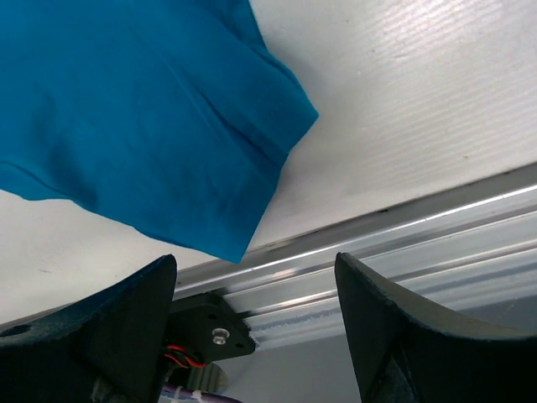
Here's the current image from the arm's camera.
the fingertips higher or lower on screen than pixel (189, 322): higher
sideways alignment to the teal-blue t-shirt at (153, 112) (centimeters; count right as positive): -4.8
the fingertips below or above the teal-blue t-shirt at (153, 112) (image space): below
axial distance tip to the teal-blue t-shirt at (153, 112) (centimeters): 5.5
